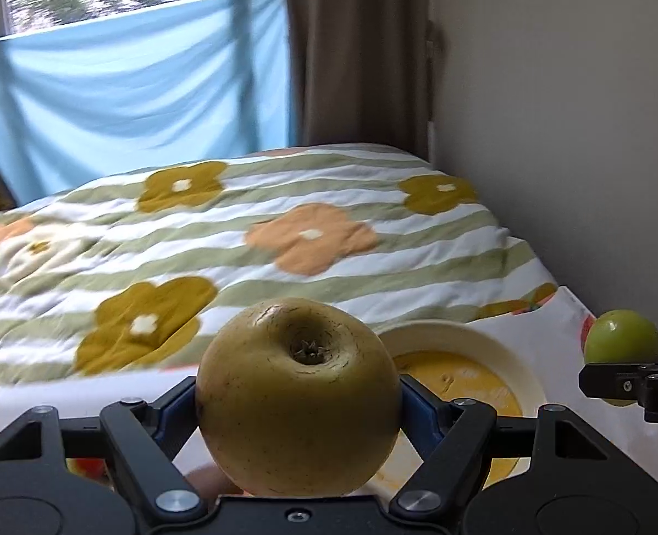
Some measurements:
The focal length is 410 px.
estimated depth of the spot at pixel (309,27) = 1222 mm
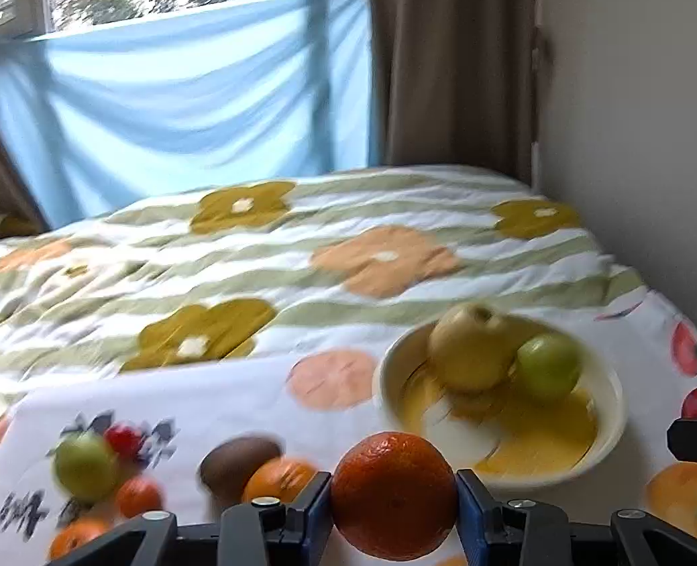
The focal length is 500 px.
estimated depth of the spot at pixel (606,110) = 1117 mm
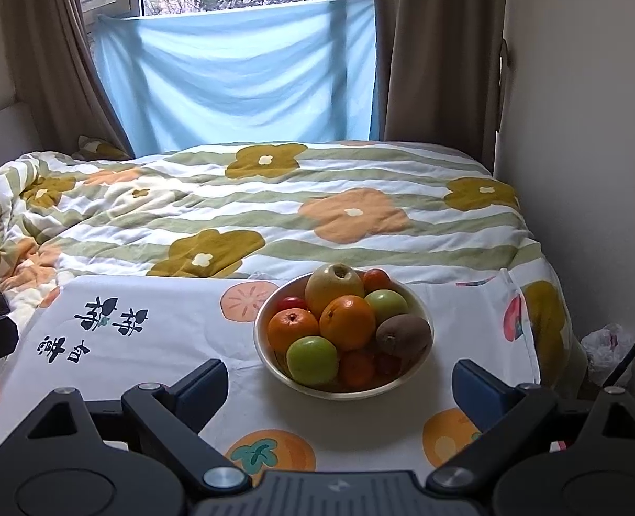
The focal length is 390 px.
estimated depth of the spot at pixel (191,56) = 1518 mm
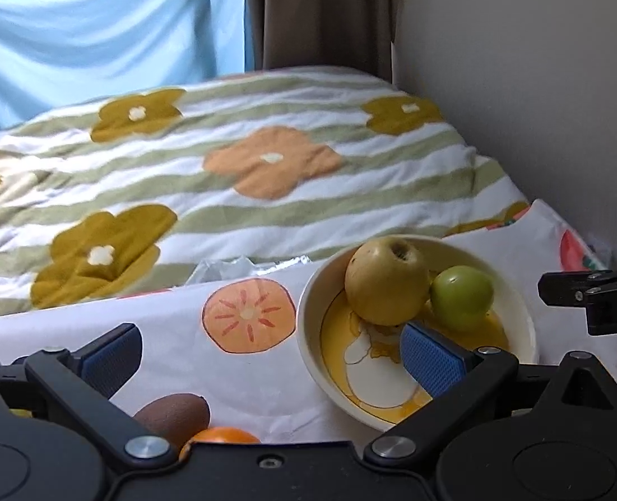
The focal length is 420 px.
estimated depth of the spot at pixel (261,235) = 713 mm
